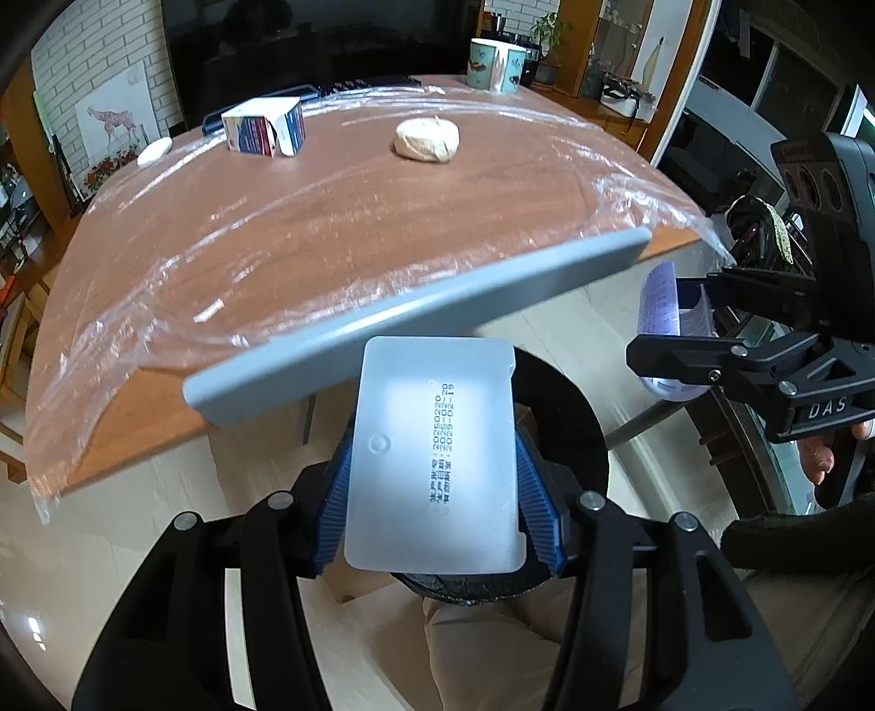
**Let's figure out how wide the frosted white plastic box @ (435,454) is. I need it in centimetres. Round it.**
Around 5 cm across.

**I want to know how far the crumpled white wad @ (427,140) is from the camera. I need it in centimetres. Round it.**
It's roughly 22 cm from the lens.

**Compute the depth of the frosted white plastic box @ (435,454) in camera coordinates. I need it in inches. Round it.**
About 4 in from the camera.

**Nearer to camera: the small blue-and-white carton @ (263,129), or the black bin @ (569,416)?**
That's the small blue-and-white carton.

